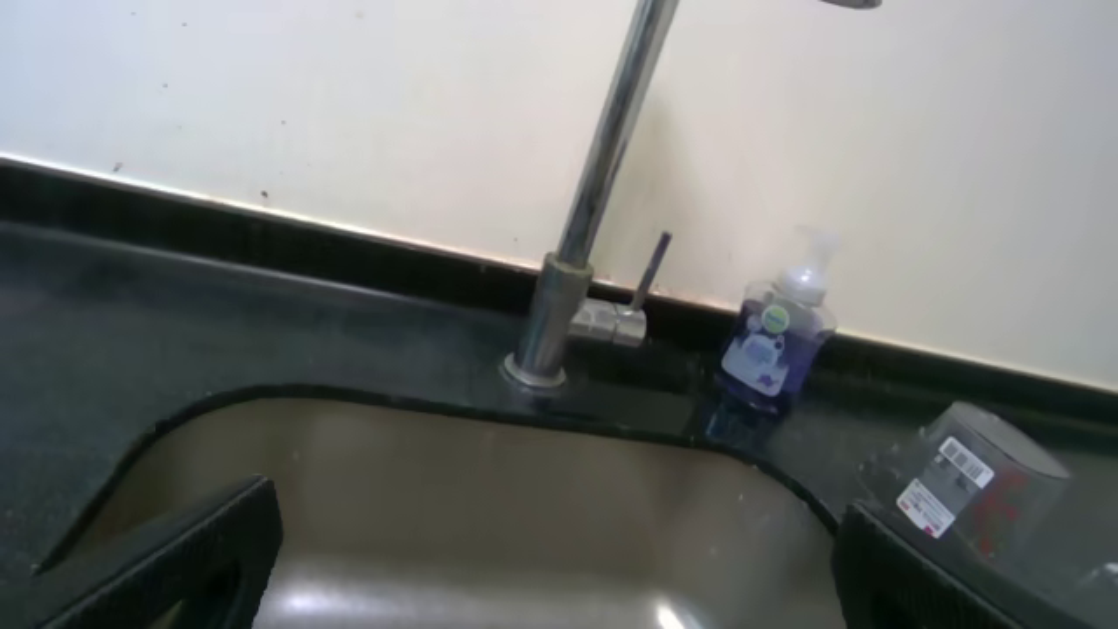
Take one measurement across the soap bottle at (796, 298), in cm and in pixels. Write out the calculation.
Physical size: about 15.9 cm
Edge pixels: (738, 399), (833, 236)
Size in pixels = sqrt((833 - 738)^2 + (399 - 236)^2) = 189 px
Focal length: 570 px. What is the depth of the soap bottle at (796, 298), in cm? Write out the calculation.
Distance from the camera = focal length * physical size / size in pixels = 570 * 15.9 / 189 = 48.0 cm
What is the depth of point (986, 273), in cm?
57.9
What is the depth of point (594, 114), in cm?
44.8
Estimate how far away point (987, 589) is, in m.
0.067
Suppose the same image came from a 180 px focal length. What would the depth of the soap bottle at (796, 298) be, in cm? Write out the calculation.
Distance from the camera = focal length * physical size / size in pixels = 180 * 15.9 / 189 = 15.1 cm
